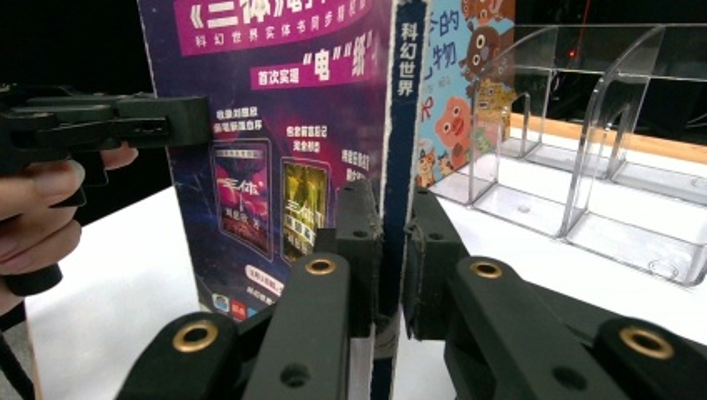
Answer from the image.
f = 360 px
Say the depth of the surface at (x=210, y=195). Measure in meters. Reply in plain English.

The range from the camera to the surface at (x=210, y=195) is 0.209 meters.

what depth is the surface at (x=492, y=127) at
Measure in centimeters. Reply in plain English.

The surface at (x=492, y=127) has a depth from the camera of 30.6 centimeters.

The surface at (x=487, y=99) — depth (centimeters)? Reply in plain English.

From the viewpoint of this photo, the surface at (x=487, y=99) is 28.7 centimeters away.

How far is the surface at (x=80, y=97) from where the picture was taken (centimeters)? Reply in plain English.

In camera coordinates, the surface at (x=80, y=97) has a depth of 19.4 centimeters.

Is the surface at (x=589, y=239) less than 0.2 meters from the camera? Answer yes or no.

No.

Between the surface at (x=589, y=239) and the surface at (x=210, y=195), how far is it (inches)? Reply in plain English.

distance from the surface at (x=210, y=195) to the surface at (x=589, y=239) is roughly 10.6 inches

